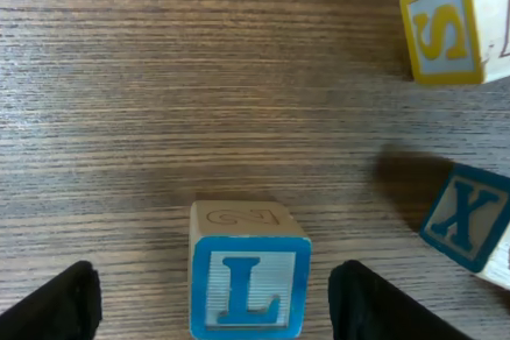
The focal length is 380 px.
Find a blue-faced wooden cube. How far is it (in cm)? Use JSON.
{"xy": [249, 243], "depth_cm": 9.8}
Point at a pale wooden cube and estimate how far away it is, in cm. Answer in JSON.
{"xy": [497, 18], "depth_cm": 9.4}
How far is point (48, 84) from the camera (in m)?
0.12
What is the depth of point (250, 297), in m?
0.10
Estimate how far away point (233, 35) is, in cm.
11.9
